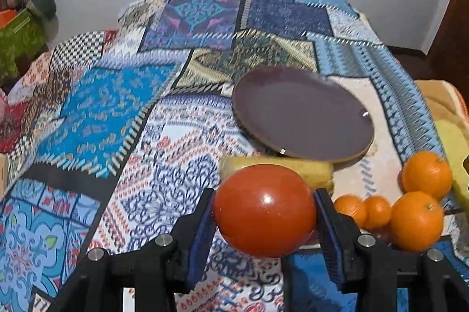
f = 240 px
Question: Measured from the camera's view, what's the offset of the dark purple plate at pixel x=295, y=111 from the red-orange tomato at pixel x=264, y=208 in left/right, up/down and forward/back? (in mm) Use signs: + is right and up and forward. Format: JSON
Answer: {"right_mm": 39, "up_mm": 60, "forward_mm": 223}

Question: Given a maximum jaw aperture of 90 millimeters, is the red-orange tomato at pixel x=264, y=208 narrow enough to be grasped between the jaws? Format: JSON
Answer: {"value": true}

